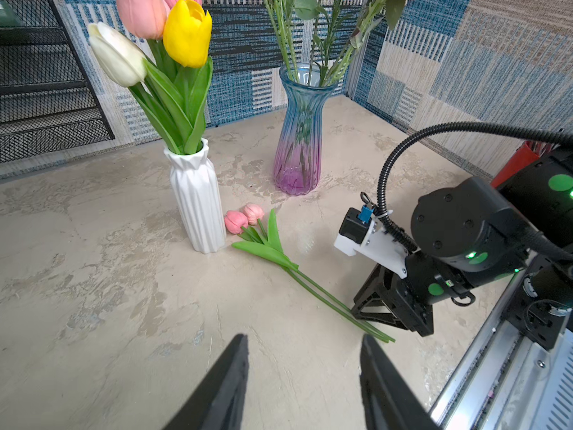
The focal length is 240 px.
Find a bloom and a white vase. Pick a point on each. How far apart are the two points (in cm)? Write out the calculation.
Bloom: at (119, 56), depth ≈ 18.4 cm
White vase: at (193, 176), depth ≈ 30.4 cm
Difference across the image ≈ 7.0 cm
Depth difference = 30.4 − 18.4 = 12.0 cm
Total distance = √(difference across the image² + depth difference²) = √(7.0² + 12.0²) = 13.9 cm
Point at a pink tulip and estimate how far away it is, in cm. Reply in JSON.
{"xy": [234, 219], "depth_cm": 41.9}
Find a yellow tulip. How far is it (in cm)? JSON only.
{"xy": [189, 23], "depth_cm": 17.1}
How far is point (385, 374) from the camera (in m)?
0.08
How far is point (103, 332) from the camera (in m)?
0.32
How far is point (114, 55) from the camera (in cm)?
18.2
